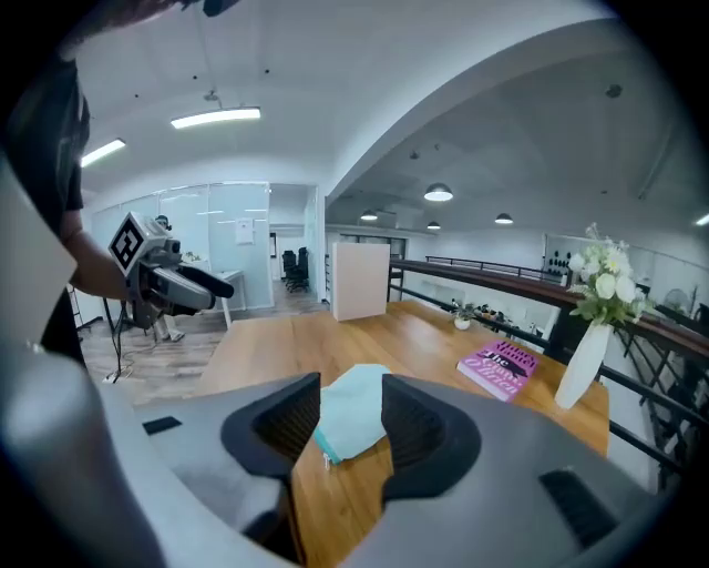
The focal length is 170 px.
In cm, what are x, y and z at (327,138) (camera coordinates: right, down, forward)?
(-49.8, -289.4, 250.3)

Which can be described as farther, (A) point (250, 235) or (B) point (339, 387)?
(A) point (250, 235)

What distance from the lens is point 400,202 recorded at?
4.99 metres

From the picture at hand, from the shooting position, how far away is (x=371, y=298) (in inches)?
28.54

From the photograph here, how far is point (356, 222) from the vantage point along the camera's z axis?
5164 mm

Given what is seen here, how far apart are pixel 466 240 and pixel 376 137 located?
5.60 m

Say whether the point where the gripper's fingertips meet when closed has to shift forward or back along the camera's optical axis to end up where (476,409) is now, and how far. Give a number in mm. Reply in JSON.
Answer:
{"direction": "back", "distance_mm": 55}

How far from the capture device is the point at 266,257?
2.83 metres

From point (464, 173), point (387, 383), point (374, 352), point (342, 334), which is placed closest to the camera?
point (387, 383)

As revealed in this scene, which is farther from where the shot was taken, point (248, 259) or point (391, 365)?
point (248, 259)

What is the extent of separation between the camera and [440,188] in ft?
7.82

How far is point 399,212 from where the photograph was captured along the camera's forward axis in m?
5.16

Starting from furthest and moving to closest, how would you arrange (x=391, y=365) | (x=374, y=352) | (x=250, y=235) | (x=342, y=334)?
(x=250, y=235) → (x=342, y=334) → (x=374, y=352) → (x=391, y=365)

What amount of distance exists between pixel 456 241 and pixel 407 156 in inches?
160.82

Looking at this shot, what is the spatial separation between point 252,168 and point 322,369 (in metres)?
3.50

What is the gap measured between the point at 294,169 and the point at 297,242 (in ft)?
8.32

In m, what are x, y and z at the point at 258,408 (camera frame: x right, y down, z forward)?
(-0.039, 0.049, 0.055)

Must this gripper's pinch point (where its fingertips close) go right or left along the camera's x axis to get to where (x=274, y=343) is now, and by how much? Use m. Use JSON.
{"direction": "left", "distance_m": 0.253}

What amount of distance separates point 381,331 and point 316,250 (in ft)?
9.43

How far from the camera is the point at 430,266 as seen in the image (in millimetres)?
1005

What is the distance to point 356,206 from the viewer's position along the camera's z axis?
194.53 inches

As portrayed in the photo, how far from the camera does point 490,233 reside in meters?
4.45

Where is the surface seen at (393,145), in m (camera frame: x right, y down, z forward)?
(0.386, -1.401, 1.297)

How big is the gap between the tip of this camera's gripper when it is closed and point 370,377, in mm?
236

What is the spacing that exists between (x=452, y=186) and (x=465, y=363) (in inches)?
203.08

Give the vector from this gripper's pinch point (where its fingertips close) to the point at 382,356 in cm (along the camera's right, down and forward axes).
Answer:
(9.0, 13.5, 35.4)

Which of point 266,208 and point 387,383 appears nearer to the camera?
point 387,383
